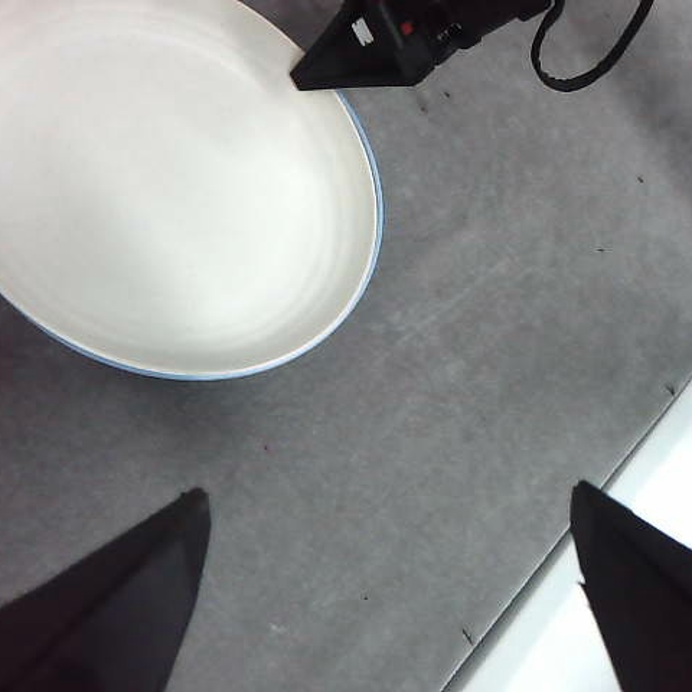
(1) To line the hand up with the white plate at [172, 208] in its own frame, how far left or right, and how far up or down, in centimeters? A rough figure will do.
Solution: It's 11 cm left and 2 cm up in the gripper's frame.
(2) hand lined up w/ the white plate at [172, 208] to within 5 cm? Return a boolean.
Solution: False
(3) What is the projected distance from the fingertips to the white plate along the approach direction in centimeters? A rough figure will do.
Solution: It's 22 cm.
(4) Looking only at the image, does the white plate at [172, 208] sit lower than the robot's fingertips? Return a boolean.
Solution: False.
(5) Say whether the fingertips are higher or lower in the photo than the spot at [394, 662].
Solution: In the photo, the fingertips appear higher than the spot at [394, 662].
